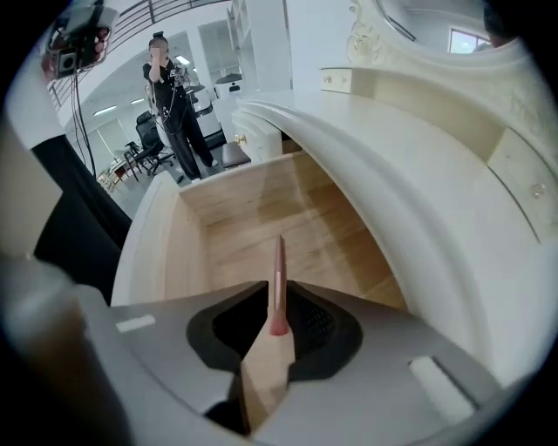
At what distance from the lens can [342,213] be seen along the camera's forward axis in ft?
0.591

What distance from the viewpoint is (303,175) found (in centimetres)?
17.3

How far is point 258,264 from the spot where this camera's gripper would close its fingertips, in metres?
0.056

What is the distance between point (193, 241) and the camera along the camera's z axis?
0.150 m

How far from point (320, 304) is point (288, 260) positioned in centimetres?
9.1

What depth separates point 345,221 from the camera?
0.173m

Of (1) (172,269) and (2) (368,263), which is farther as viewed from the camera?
(2) (368,263)

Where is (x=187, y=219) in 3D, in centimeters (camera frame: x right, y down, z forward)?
(-11.6, -0.4, 14.6)

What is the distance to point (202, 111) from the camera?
1.364m

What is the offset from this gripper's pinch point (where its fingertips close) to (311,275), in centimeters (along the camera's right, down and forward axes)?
(4.5, 0.9, 3.8)

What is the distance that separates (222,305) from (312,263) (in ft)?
0.374

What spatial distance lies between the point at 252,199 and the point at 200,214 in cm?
7.8

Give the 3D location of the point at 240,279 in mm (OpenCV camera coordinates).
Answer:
(-48, 71, 153)

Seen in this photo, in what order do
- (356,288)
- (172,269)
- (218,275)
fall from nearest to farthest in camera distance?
(172,269), (356,288), (218,275)

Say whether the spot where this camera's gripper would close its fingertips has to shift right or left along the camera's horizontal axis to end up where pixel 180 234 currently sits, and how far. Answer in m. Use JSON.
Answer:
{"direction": "left", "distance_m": 0.104}

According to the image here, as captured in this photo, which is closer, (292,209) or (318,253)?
(318,253)

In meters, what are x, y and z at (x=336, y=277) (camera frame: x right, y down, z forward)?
(0.066, 0.064, 0.139)

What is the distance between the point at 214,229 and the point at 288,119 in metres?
0.177

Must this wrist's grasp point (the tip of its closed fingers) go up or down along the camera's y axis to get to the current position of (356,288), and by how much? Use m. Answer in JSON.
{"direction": "down", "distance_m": 0.022}

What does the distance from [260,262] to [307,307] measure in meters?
0.096

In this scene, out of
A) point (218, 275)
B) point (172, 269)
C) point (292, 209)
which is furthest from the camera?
point (292, 209)

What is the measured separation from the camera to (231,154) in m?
0.752

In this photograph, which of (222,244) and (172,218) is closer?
(172,218)

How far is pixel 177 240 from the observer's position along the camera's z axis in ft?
0.397

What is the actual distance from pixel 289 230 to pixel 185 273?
136 mm

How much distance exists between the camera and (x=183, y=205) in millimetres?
142

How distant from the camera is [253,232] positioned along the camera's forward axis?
0.180 meters
